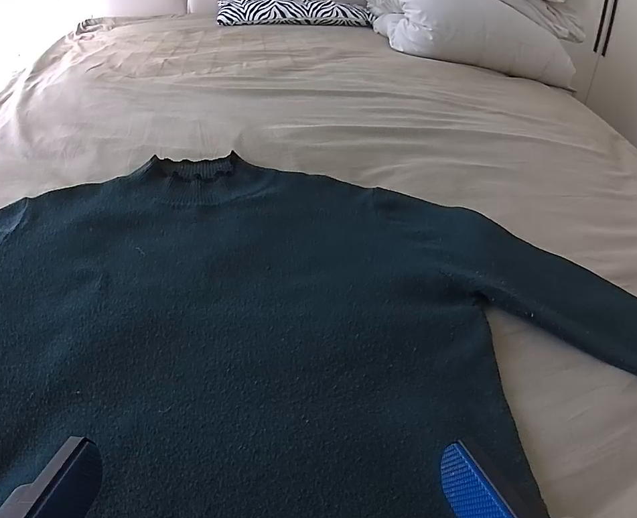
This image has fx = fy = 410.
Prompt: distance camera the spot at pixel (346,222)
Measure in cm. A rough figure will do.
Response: 36 cm

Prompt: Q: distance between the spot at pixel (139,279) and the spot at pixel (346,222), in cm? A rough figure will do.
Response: 18 cm

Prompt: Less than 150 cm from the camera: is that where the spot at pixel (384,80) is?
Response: yes

